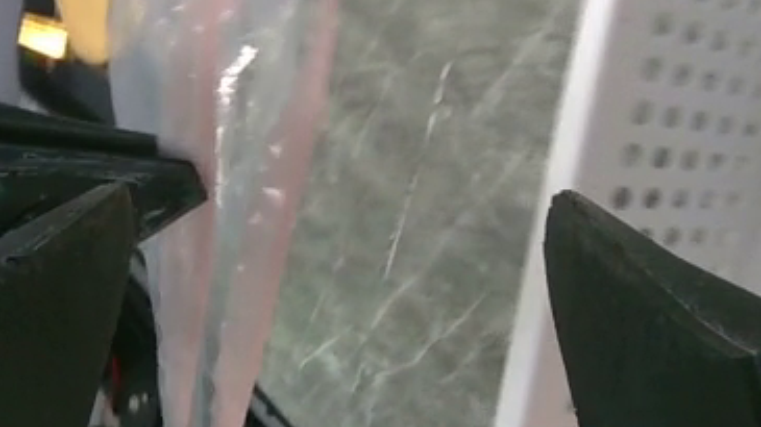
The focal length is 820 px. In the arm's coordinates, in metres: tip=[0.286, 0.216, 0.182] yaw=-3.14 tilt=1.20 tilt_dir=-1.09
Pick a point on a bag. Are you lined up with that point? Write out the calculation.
Bag: pixel (226, 26)
Spot straight below the gripper: (671, 198)
Gap right in the picture ≈ -0.058 m
Gap up in the picture ≈ 0.043 m
Picture right, in the arm's axes = (cos(yaw), sin(yaw)) = (cos(-3.14), sin(-3.14)) = (-1.000, -0.002)
Picture up, in the arm's axes = (-sin(yaw), cos(yaw)) = (0.002, -1.000)
Move = gap right * picture right + gap up * picture up = -0.058 * (-1.000, -0.002) + 0.043 * (0.002, -1.000) = (0.058, -0.043) m
New position = tip + move = (0.286, 0.216) + (0.058, -0.043) = (0.344, 0.173) m
Distance to move = sqrt(0.058^2 + (-0.043)^2) = 0.072 m
Lined up (within 0.02 m)? 0.072 >= 0.02, so no
